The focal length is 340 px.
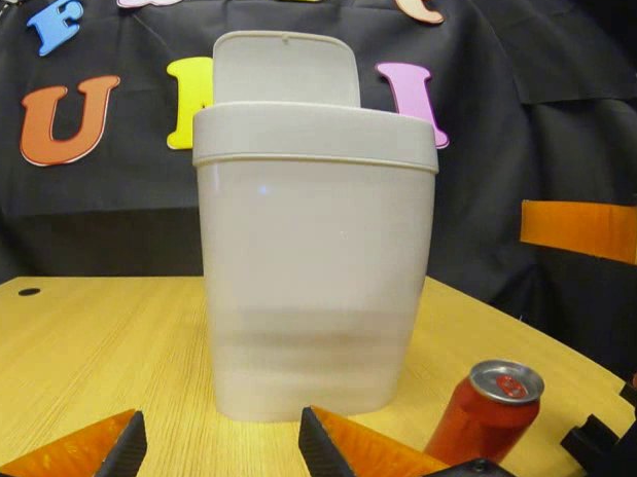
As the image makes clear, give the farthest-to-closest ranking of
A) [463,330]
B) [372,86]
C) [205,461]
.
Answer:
[372,86] > [463,330] > [205,461]

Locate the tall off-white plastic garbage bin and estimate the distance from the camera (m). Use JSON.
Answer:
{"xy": [315, 262], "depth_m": 0.230}

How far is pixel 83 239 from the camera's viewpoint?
63.9 centimetres

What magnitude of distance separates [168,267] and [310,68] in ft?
1.888

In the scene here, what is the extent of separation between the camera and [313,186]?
22.0cm

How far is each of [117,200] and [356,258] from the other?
651 mm

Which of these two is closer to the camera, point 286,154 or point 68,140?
point 286,154

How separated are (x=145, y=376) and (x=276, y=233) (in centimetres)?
24.2

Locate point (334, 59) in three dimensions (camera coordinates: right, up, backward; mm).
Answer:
(40, 267, -375)

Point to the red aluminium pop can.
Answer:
(486,412)

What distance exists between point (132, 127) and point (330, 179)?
666mm

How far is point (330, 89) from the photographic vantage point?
38.6 centimetres

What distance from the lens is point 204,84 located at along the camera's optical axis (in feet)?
2.246

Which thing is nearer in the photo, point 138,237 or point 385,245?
point 385,245

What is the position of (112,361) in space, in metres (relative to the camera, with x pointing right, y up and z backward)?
(-0.236, -0.163, -0.304)

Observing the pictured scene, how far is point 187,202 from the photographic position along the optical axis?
2.285 feet

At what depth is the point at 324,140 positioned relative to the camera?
0.704 feet

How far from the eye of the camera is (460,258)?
845 millimetres

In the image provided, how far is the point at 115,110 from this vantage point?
64.1cm
